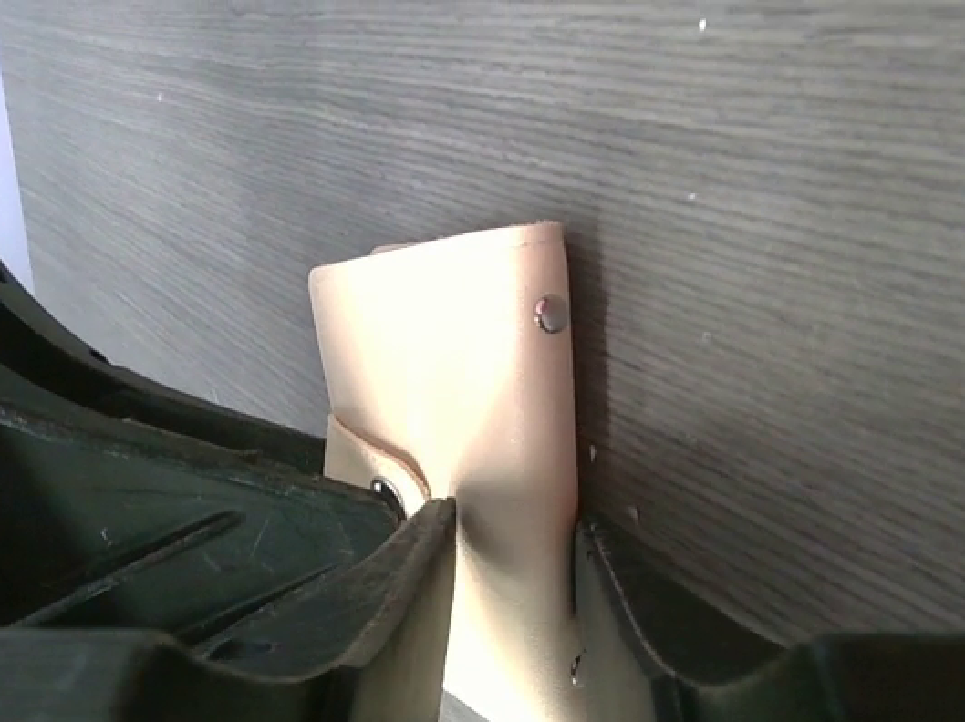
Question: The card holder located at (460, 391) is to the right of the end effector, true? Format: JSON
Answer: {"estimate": false}

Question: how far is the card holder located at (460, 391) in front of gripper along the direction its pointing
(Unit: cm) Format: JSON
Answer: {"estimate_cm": 1.7}

